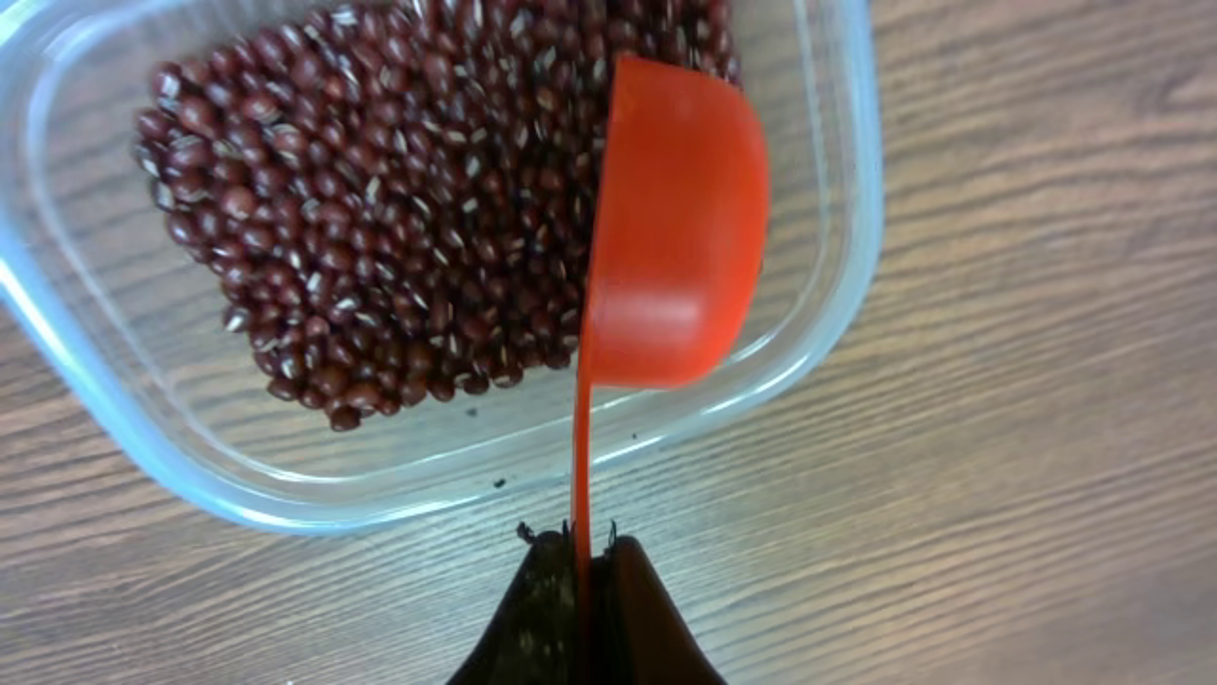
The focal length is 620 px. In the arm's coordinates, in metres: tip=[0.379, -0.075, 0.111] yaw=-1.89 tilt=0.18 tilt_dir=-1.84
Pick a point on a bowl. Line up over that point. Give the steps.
Bowl: at (116, 305)
Where the gripper would land: (555, 364)
Gap right in the picture ≈ -0.125 m
Gap up in the picture ≈ 0.005 m
Picture right, in the arm's axes = (cos(yaw), sin(yaw)) = (cos(-1.89), sin(-1.89)) = (-0.314, -0.949)
Picture up, in the arm's axes = (-sin(yaw), cos(yaw)) = (0.949, -0.314)
Move = gap right × picture right + gap up × picture up = -0.125 × (-0.314, -0.949) + 0.005 × (0.949, -0.314) = (0.044, 0.117) m
Target = tip + move = (0.379, -0.075) + (0.044, 0.117) = (0.423, 0.042) m
Length of the move = √(0.044² + 0.117²) = 0.125 m
Lined up to begin with (within 0.02 m)? 0.125 ≥ 0.02, so no
